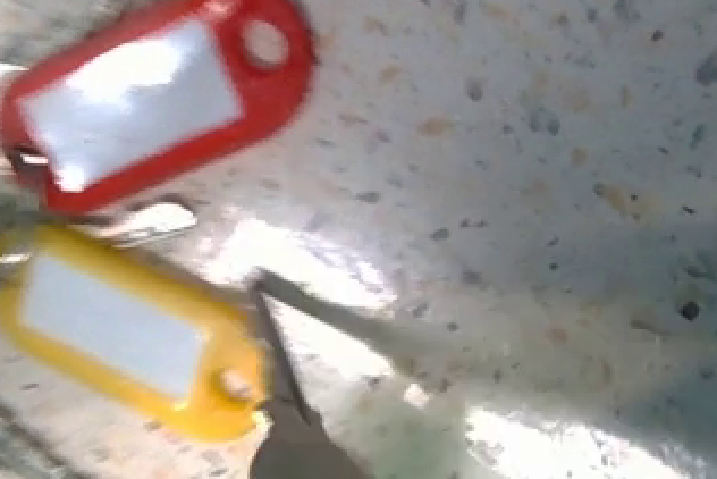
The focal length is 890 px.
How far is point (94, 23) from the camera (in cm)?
12.0
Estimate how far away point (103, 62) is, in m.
0.119
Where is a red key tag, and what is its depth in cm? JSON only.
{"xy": [198, 73], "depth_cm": 11.6}
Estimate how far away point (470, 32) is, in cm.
10.3
